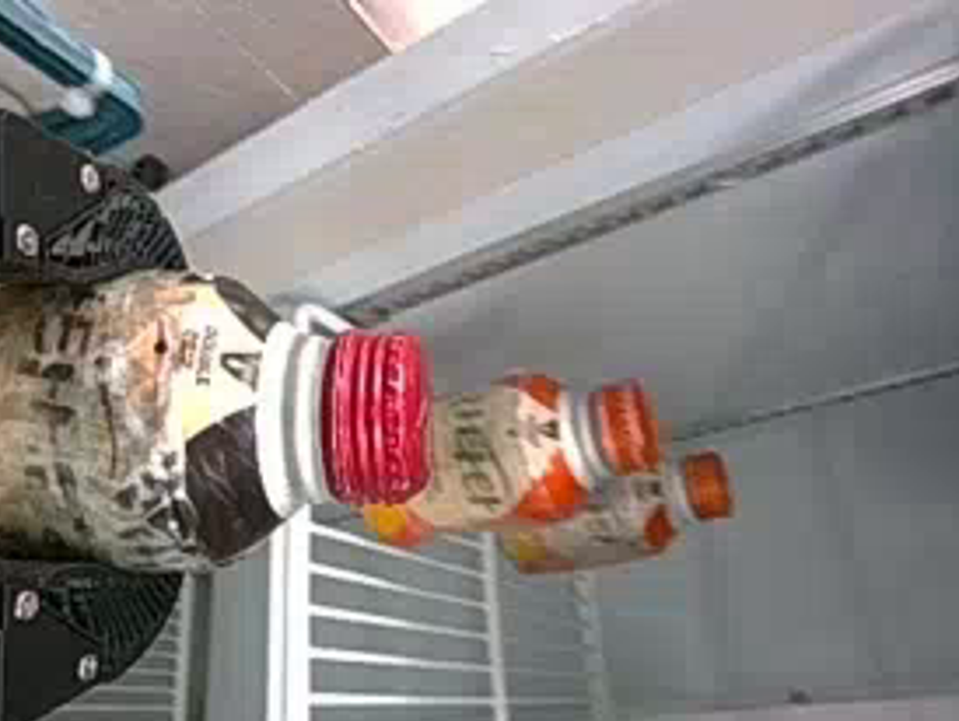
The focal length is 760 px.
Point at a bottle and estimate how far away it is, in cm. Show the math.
Location: (106, 425)
Edges: (113, 281), (113, 561)
Size in the image = 561 - 281 = 280 px
Physical size: about 5.7 cm
Distance = focal length * physical size / size in the image = 760 * 5.7 / 280 = 15.5 cm
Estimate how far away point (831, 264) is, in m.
0.362
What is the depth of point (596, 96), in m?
0.261
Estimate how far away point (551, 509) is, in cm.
31.2
